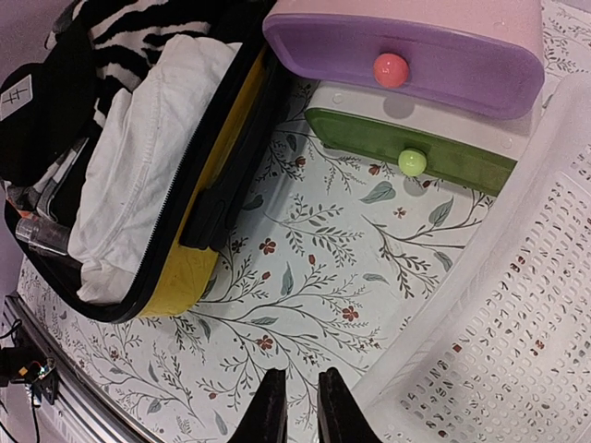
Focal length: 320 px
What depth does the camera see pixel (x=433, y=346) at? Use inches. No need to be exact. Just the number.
9

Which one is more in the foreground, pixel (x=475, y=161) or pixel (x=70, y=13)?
pixel (x=475, y=161)

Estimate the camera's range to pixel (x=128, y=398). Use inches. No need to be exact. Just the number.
13

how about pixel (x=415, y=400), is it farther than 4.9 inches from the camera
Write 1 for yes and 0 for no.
1

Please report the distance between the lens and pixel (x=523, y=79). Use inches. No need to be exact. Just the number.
6

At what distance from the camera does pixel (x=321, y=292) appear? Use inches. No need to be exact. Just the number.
11

